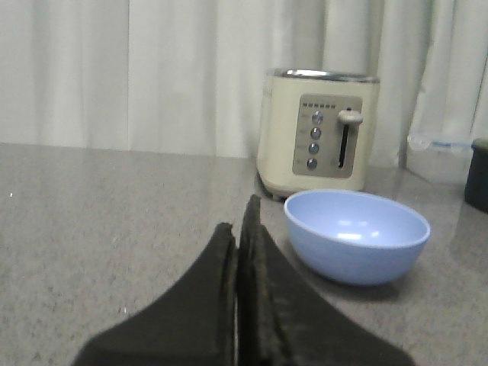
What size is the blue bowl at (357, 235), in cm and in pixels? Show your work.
Actual size ≈ 11.5 cm
Edge pixels: (287, 224), (421, 251)
Size in pixels = sqrt((421 - 287)^2 + (251 - 224)^2) = 137 px
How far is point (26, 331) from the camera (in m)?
0.26
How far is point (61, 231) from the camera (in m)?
0.41
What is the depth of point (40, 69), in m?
0.74
